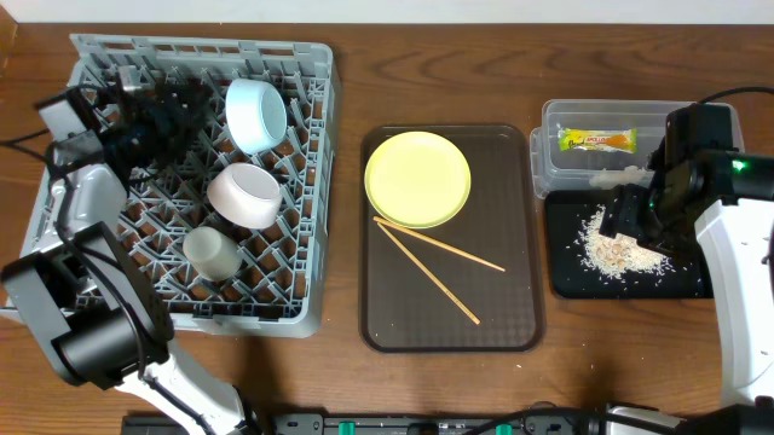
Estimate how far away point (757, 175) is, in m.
0.490
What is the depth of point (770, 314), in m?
0.429
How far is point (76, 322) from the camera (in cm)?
49.1
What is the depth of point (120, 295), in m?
0.484
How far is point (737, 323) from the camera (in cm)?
44.5
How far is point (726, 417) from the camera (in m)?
0.405
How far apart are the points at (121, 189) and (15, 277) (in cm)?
20.5
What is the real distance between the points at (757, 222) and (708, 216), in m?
0.038
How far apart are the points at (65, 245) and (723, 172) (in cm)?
59.1
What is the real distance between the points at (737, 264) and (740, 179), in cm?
8.2
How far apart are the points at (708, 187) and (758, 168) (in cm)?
4.8
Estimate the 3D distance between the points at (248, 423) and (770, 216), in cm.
60.5
